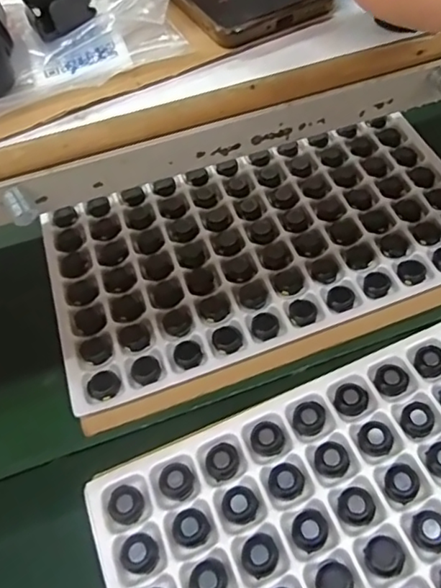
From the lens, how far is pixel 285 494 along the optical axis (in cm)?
49.5

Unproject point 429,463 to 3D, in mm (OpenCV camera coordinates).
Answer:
(182, 147, 490)

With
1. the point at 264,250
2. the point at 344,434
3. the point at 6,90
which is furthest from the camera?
the point at 264,250

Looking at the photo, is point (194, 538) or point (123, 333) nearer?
point (194, 538)

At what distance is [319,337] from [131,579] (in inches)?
11.05

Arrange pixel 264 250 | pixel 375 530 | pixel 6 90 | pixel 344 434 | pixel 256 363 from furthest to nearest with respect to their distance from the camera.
pixel 264 250
pixel 256 363
pixel 344 434
pixel 375 530
pixel 6 90

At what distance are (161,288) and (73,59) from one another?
362 mm

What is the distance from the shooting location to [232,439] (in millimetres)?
528

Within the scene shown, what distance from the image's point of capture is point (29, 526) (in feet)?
1.757

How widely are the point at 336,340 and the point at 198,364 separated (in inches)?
5.79

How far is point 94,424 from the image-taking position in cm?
57.2

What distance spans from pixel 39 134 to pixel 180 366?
35.3 centimetres

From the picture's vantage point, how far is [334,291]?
618 millimetres

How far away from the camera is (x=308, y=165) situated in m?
0.731

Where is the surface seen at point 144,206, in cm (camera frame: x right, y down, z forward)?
(-9.7, -11.3, 72.5)

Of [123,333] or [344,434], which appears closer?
[344,434]

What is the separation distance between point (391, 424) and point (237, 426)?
0.141 meters

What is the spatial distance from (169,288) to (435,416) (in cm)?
31.2

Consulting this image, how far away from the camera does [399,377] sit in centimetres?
53.7

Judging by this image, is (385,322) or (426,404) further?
(385,322)

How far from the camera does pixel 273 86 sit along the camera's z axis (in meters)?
0.293

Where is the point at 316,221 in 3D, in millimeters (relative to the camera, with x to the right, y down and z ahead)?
(118, -89, 677)

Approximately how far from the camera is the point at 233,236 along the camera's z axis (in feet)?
2.229
